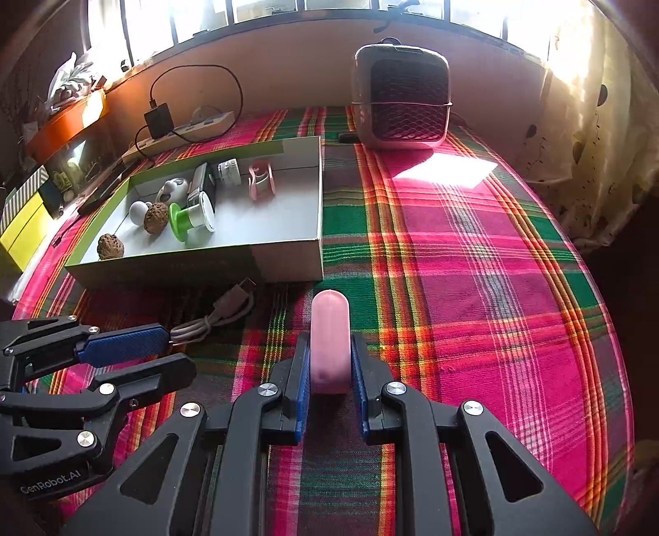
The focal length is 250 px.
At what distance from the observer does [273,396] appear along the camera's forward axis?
0.07 m

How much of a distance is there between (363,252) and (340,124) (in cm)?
28.3

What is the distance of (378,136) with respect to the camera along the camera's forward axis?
0.809ft

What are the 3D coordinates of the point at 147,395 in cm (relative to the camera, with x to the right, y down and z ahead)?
(-7.6, 5.0, 7.8)

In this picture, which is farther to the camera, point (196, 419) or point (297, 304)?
point (297, 304)

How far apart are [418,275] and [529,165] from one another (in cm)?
57.3

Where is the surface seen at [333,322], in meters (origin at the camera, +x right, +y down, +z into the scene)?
(0.003, 0.020, 0.111)

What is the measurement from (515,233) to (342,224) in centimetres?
15.5

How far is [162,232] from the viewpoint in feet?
0.65

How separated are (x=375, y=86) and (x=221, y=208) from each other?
198mm

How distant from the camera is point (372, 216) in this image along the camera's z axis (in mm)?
192

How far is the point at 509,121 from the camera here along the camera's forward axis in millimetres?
384

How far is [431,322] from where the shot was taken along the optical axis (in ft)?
0.44

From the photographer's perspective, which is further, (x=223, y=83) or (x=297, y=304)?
(x=223, y=83)

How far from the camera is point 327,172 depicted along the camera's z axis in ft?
0.79

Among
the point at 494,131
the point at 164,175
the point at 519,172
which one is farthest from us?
the point at 519,172

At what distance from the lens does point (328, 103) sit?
422mm

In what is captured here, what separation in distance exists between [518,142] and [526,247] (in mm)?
486

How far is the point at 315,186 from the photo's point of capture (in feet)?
0.72

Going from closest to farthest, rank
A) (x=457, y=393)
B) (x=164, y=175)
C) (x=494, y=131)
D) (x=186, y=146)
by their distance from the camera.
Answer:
(x=457, y=393), (x=164, y=175), (x=186, y=146), (x=494, y=131)

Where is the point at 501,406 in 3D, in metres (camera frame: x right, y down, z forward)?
(0.092, 0.069, 0.098)

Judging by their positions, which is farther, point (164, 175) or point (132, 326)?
point (164, 175)

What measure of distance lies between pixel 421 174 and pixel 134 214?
0.30 metres
